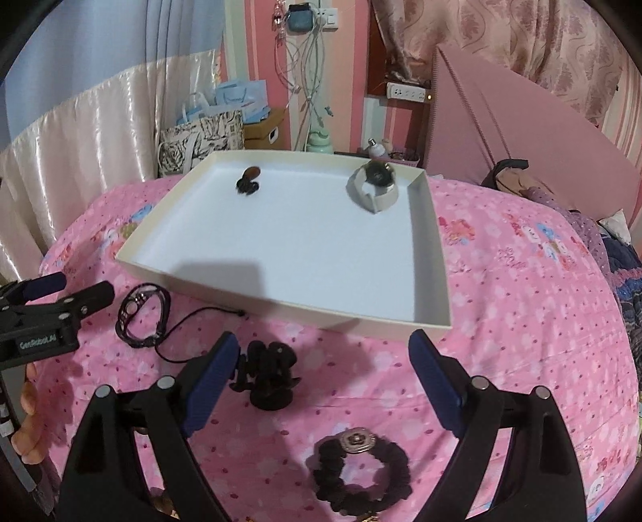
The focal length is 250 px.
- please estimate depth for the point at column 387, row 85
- Roughly 69.5 cm
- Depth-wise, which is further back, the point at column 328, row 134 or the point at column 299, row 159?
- The point at column 328, row 134
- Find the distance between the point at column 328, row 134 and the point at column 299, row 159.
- Roughly 60.1 cm
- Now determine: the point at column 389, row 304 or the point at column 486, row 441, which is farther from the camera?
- The point at column 389, row 304
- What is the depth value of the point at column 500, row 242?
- Roughly 25.1 cm
